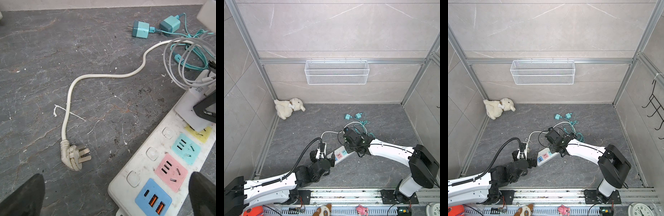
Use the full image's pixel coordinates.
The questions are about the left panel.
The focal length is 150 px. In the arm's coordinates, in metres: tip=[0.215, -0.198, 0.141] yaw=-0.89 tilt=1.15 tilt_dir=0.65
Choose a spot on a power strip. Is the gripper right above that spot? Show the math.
Power strip: at (139, 164)
Going straight down, the gripper lands at: (109, 207)
Offset right in the image ≈ 0.039 m
Offset up in the image ≈ 0.042 m
Image right, in the arm's axes = (cos(yaw), sin(yaw)) = (cos(-0.89), sin(-0.89)) = (0.629, -0.777)
Image up, in the arm's axes = (-sin(yaw), cos(yaw)) = (0.777, 0.629)
Move = offset right × image right + offset up × image up = 0.039 × (0.629, -0.777) + 0.042 × (0.777, 0.629) = (0.057, -0.004) m
Goal = tip + move = (0.215, -0.198) + (0.057, -0.004) = (0.272, -0.202) m
Distance to move = √(0.057² + (-0.004)²) = 0.057 m
Lined up (within 0.02 m)? 0.057 ≥ 0.02, so no
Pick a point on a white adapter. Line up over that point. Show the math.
White adapter: at (186, 107)
Going straight down, the gripper lands at: (109, 207)
Offset right in the image ≈ 0.109 m
Offset up in the image ≈ 0.107 m
Image right, in the arm's axes = (cos(yaw), sin(yaw)) = (cos(-0.89), sin(-0.89)) = (0.629, -0.777)
Image up, in the arm's axes = (-sin(yaw), cos(yaw)) = (0.777, 0.629)
Move = offset right × image right + offset up × image up = 0.109 × (0.629, -0.777) + 0.107 × (0.777, 0.629) = (0.152, -0.017) m
Goal = tip + move = (0.215, -0.198) + (0.152, -0.017) = (0.367, -0.215) m
Distance to move = √(0.152² + (-0.017)²) = 0.153 m
Lined up before moving (within 0.02 m)? 0.153 ≥ 0.02, so no
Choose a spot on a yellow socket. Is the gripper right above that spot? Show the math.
Yellow socket: at (205, 134)
Going straight down, the gripper lands at: (109, 207)
Offset right in the image ≈ 0.148 m
Offset up in the image ≈ 0.084 m
Image right, in the arm's axes = (cos(yaw), sin(yaw)) = (cos(-0.89), sin(-0.89)) = (0.629, -0.777)
Image up, in the arm's axes = (-sin(yaw), cos(yaw)) = (0.777, 0.629)
Move = offset right × image right + offset up × image up = 0.148 × (0.629, -0.777) + 0.084 × (0.777, 0.629) = (0.158, -0.062) m
Goal = tip + move = (0.215, -0.198) + (0.158, -0.062) = (0.373, -0.260) m
Distance to move = √(0.158² + (-0.062)²) = 0.170 m
Lined up (within 0.02 m)? 0.170 ≥ 0.02, so no
